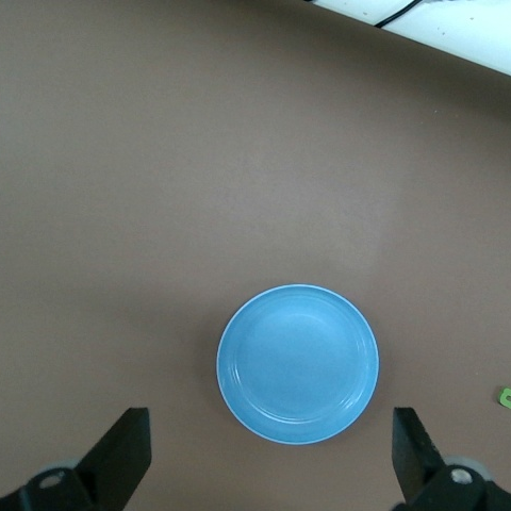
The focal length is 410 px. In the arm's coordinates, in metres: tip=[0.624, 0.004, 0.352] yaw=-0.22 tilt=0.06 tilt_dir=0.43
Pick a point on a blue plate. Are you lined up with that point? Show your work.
Blue plate: at (297, 363)
Spot straight below the gripper: (276, 297)
Gap right in the image ~ 0.024 m
Gap up in the image ~ -0.086 m
Image right, in the arm's axes = (cos(yaw), sin(yaw)) = (cos(-0.22), sin(-0.22)) = (0.976, -0.218)
Image up, in the arm's axes = (-sin(yaw), cos(yaw)) = (0.218, 0.976)
Move = gap right * image right + gap up * image up = 0.024 * (0.976, -0.218) + (-0.086) * (0.218, 0.976) = (0.005, -0.089) m
New position = tip + move = (0.624, 0.004) + (0.005, -0.089) = (0.629, -0.085) m
Distance to move = sqrt(0.005**2 + (-0.089)**2) = 0.089 m
Lined up (within 0.02 m)? 0.089 >= 0.02, so no
